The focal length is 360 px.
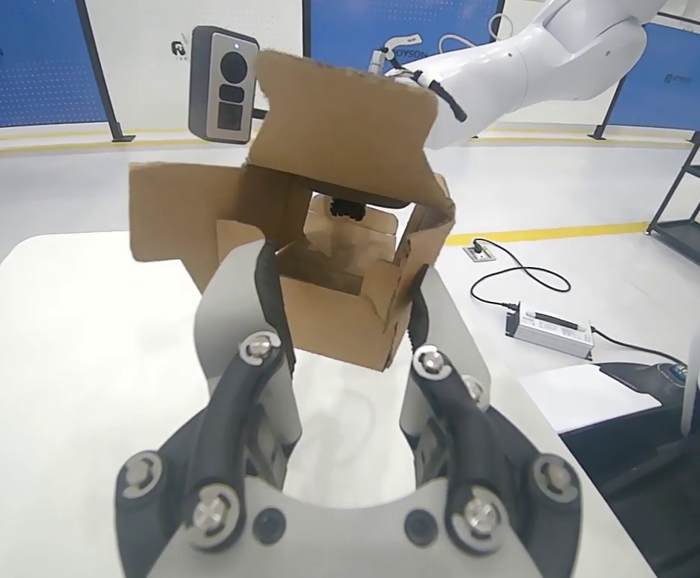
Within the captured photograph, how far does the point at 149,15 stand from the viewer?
86.47 inches

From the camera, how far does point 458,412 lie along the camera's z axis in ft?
0.252

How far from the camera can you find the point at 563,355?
4.045 feet

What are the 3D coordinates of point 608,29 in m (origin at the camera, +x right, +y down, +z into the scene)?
(0.284, -0.283, 0.358)

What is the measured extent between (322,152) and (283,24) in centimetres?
296.1

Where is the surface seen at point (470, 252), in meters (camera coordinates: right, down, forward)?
(0.578, -0.175, 1.710)

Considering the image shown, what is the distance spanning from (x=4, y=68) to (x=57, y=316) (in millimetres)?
3110

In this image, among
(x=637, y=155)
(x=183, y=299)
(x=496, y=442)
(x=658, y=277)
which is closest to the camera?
(x=496, y=442)

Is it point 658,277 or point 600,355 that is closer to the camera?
point 600,355

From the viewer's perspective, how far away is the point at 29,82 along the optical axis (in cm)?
227.0

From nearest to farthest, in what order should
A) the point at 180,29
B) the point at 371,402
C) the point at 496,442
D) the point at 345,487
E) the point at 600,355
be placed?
the point at 496,442 < the point at 345,487 < the point at 371,402 < the point at 600,355 < the point at 180,29

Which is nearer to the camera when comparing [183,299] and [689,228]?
[183,299]

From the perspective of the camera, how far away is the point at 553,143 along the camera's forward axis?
3.135 m

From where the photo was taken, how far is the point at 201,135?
0.226 metres

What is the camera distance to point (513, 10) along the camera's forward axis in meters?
2.661

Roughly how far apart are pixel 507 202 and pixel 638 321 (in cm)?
103.6

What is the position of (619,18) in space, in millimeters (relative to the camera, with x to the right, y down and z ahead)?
(296, -296, 356)

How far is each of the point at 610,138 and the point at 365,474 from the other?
4337mm

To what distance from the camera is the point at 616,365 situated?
74.8 cm

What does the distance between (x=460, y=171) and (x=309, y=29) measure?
1.496 m

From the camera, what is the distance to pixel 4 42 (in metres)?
2.078

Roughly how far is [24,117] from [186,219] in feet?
11.451

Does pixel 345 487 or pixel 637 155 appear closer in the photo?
pixel 345 487
